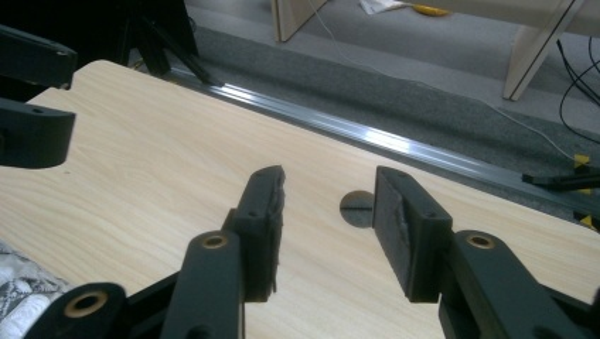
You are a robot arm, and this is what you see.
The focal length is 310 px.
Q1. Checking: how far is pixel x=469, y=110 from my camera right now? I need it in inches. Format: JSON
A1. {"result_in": 53.8}

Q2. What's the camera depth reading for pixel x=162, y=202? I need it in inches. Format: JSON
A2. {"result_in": 14.4}

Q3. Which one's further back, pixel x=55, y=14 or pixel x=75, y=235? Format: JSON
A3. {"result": "pixel x=55, y=14"}

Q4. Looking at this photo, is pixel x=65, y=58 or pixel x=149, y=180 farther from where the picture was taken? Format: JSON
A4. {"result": "pixel x=149, y=180"}

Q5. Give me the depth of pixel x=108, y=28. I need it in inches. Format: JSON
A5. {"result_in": 49.4}

